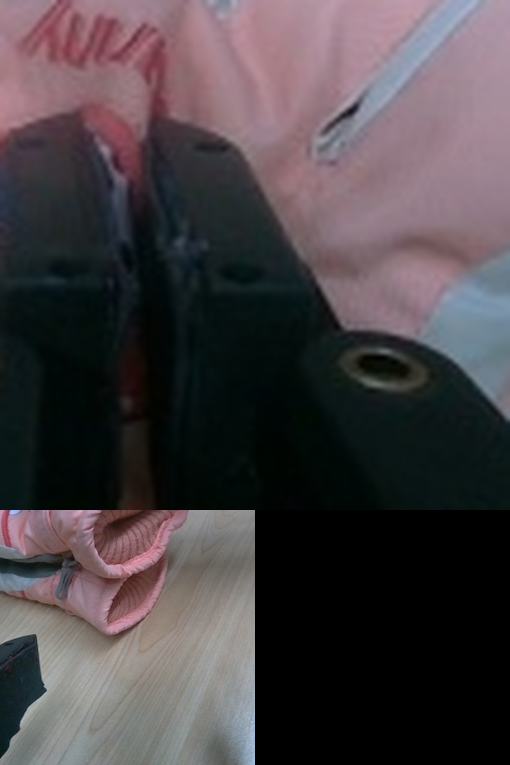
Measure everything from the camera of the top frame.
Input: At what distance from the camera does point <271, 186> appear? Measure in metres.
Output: 0.130 metres
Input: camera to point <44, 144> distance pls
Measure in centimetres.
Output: 10.5 centimetres
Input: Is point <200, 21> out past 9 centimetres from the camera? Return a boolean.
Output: True
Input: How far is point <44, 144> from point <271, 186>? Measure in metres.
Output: 0.034 metres
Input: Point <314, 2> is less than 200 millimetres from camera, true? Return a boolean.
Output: True
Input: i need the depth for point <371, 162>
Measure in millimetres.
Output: 127 millimetres
